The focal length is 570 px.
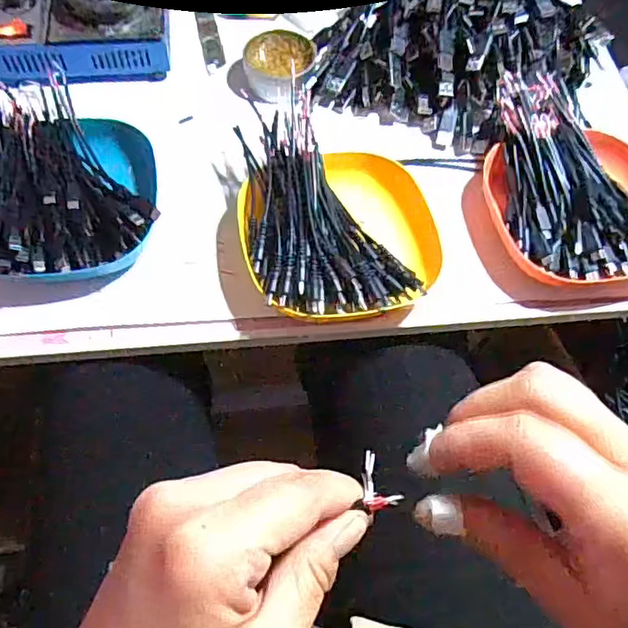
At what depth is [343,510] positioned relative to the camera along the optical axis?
20.5 cm

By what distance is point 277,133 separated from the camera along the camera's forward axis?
43.0cm

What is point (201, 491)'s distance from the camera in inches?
7.30

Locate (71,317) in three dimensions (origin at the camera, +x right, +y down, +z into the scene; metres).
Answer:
(-0.171, 0.002, 0.402)

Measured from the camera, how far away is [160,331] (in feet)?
1.31

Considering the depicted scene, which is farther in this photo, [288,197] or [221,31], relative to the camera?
[221,31]

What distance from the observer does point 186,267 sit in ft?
1.39

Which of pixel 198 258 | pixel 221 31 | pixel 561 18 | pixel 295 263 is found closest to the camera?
pixel 295 263

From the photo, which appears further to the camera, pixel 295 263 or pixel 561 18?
pixel 561 18

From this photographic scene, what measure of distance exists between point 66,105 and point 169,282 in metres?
0.16

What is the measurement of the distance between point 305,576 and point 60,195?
32.8cm

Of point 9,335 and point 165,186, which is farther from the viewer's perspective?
point 165,186

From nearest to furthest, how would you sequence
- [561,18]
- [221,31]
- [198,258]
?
1. [198,258]
2. [561,18]
3. [221,31]

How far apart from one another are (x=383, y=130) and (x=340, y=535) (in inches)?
15.03

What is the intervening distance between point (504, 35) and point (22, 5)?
40.7 centimetres

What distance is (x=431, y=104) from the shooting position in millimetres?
484

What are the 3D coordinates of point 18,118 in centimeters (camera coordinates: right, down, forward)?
(-22.3, -14.7, 43.1)

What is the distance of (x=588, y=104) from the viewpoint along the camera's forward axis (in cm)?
52.5

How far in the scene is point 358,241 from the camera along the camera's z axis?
41.2cm

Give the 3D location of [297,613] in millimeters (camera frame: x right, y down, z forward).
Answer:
(-5, 97, 186)

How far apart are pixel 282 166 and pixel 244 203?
39 mm

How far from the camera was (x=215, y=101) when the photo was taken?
502mm

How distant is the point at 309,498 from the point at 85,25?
46.0 centimetres
